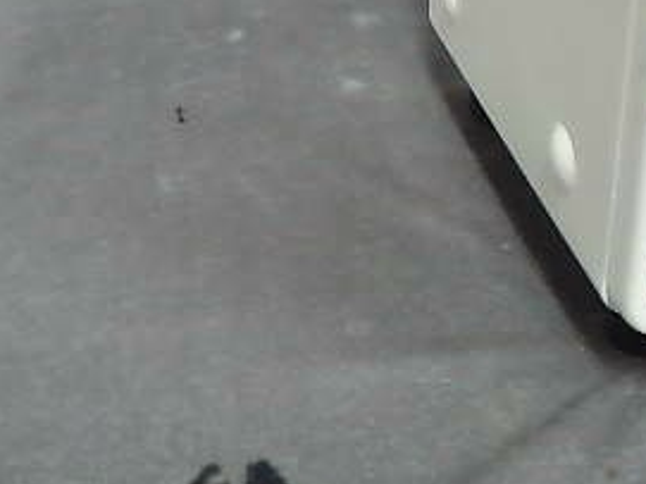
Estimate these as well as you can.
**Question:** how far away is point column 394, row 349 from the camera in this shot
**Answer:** 32.4 centimetres.

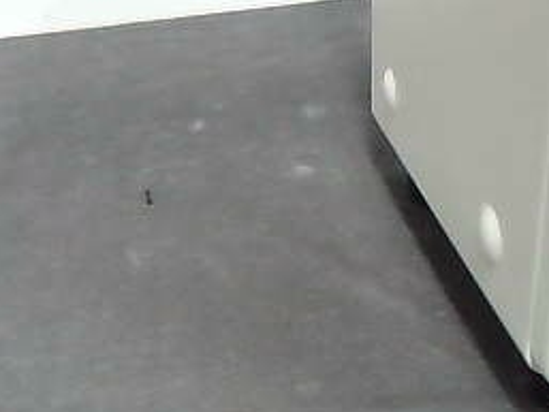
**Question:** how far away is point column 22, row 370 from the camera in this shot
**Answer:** 34.7 centimetres.

